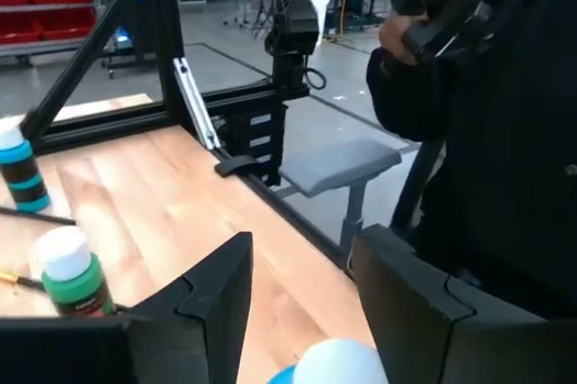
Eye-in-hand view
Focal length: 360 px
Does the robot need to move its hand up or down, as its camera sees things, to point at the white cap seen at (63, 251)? down
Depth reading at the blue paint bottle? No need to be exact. approximately 0.36 m
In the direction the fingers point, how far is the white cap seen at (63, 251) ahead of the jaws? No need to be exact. approximately 0.09 m
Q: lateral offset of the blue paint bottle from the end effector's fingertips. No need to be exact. left by 0.28 m
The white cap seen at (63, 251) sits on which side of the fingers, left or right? left
